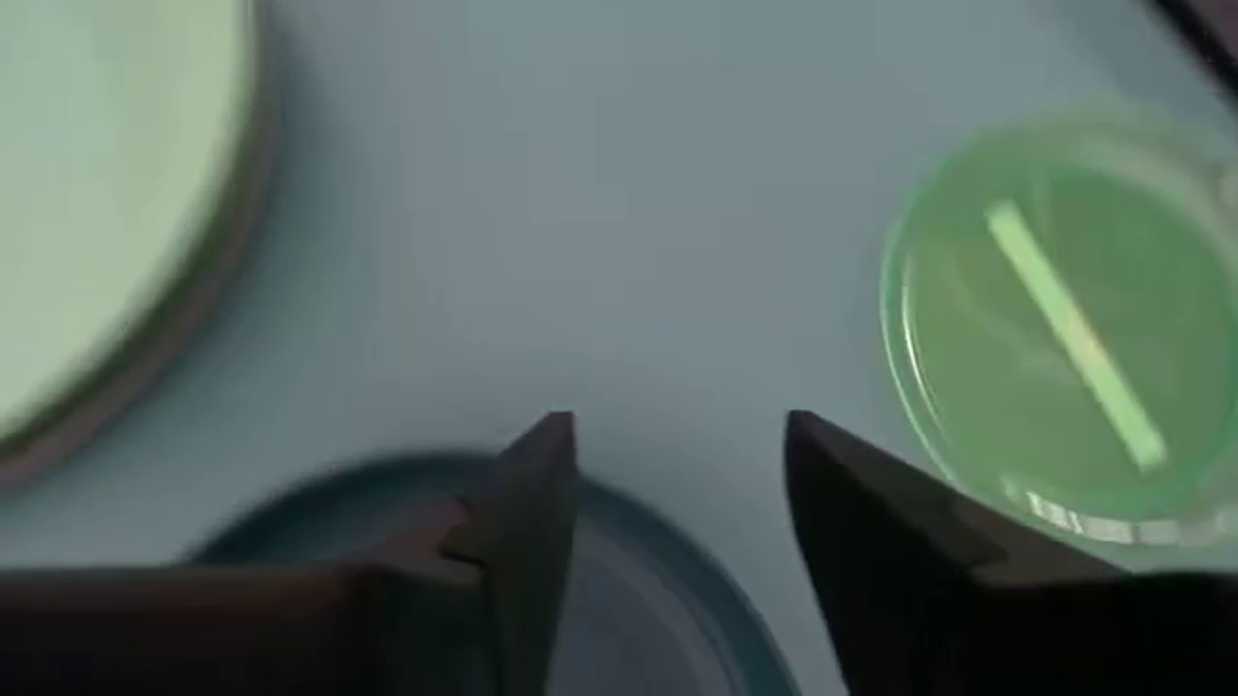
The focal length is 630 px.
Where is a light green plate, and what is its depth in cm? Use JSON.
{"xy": [126, 70], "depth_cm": 20.2}
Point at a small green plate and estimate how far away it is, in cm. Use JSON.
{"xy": [1059, 279], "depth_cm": 22.2}
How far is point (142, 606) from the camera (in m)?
0.035
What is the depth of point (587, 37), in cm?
22.6
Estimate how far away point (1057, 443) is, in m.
0.211
